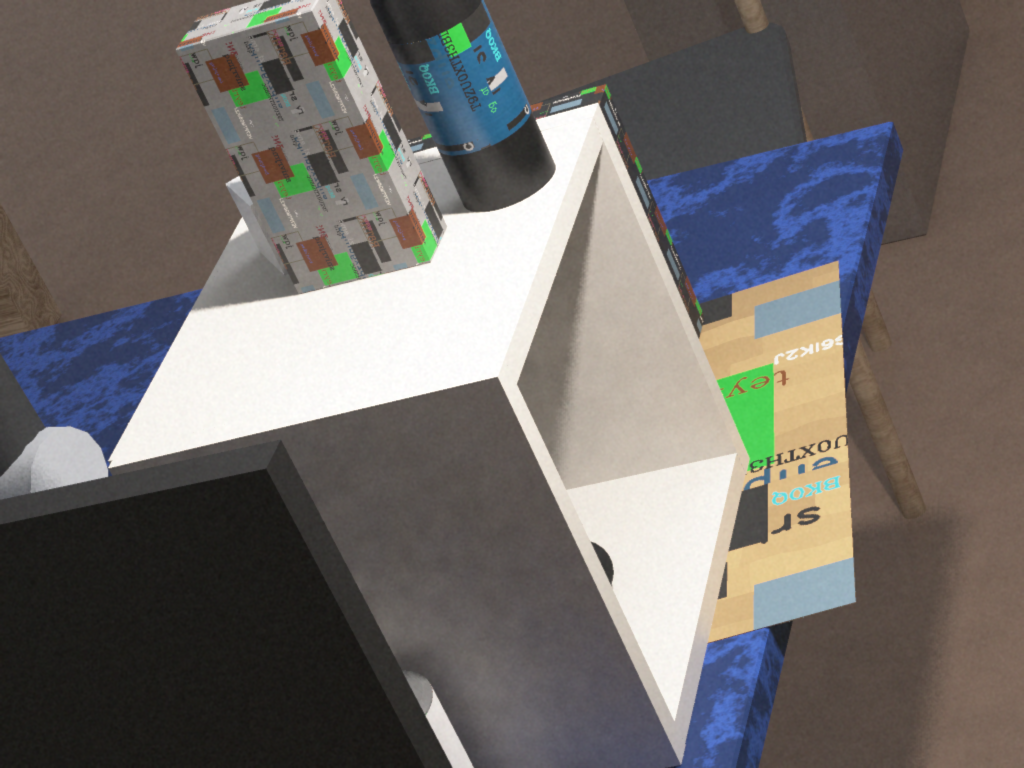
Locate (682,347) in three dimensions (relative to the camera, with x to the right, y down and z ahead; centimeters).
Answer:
(10.8, -2.3, 174.4)

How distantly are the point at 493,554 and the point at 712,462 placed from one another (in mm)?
318

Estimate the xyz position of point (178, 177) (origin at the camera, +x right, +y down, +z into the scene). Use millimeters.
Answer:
(-587, -363, 4825)

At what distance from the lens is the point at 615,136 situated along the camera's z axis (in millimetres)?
1887

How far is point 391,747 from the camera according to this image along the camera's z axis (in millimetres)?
1172

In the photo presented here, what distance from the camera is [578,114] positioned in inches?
65.89

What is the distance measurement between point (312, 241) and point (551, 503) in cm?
23.3

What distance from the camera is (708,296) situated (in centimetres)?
201.2

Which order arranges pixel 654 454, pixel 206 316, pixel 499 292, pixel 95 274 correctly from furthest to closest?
pixel 95 274 > pixel 654 454 > pixel 206 316 > pixel 499 292

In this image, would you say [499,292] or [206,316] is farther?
[206,316]

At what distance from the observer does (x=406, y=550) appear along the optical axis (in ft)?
4.963

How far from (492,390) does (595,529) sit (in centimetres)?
35.0

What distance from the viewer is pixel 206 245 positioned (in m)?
4.523

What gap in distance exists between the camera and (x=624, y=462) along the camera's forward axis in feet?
5.919

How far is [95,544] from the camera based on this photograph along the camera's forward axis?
3.756 feet

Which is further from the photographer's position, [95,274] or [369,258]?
[95,274]

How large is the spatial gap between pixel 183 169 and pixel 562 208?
3336 mm

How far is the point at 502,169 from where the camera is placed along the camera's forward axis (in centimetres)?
159.2

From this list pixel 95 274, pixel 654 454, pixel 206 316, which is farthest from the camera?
pixel 95 274

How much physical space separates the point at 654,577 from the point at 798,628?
132.3 cm

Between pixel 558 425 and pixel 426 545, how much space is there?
0.307m

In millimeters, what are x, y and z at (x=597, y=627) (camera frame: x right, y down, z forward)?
(47, 135, 1516)

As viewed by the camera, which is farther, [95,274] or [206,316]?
[95,274]
